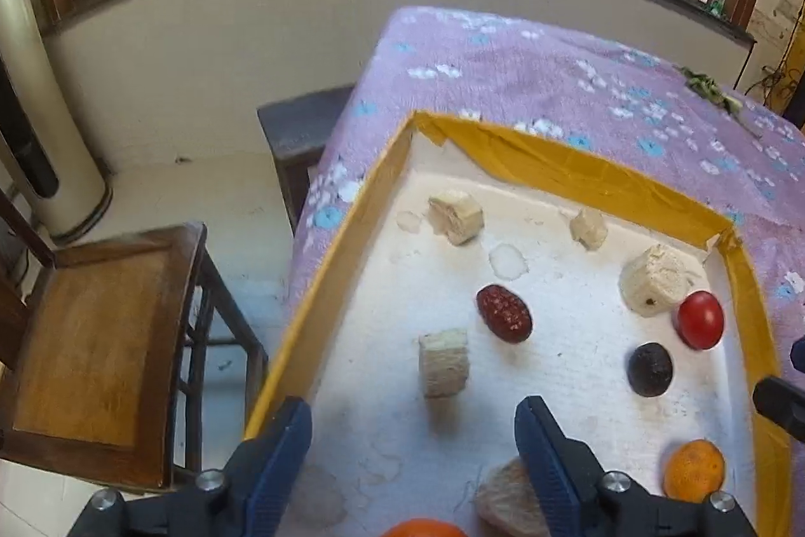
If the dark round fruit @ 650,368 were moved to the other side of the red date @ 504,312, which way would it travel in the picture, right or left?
left

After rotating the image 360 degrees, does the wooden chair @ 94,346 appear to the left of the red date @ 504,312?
yes

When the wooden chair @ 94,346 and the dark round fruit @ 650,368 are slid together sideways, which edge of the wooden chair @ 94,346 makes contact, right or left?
right

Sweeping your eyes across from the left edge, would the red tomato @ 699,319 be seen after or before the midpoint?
after

